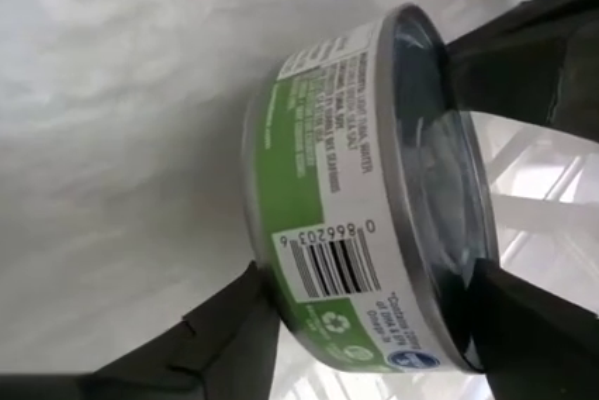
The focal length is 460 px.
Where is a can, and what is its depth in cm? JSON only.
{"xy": [369, 203], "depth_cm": 8.0}
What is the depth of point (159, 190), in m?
0.105
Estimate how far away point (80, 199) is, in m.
0.093
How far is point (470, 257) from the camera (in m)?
0.112
